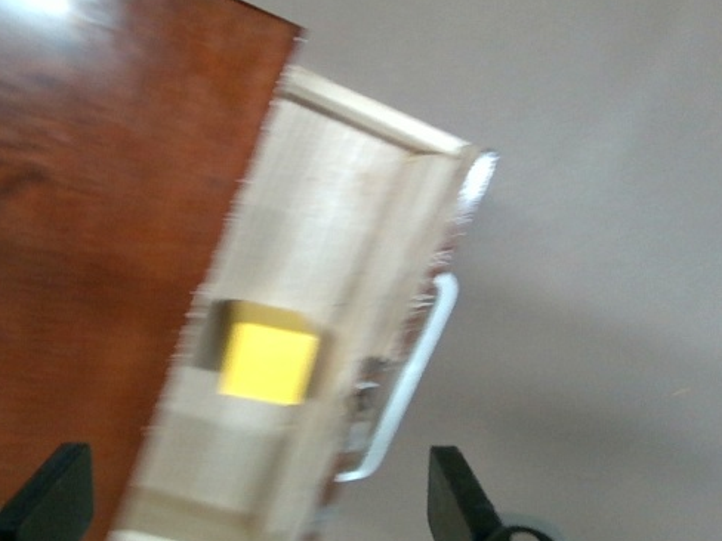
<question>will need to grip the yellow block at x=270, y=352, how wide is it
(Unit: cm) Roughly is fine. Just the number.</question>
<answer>6</answer>
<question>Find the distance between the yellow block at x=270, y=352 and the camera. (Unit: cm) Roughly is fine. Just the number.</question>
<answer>37</answer>
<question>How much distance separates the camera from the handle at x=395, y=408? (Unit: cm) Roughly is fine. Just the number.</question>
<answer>40</answer>
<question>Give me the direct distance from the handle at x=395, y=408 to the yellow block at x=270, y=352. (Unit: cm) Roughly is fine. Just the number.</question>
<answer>10</answer>
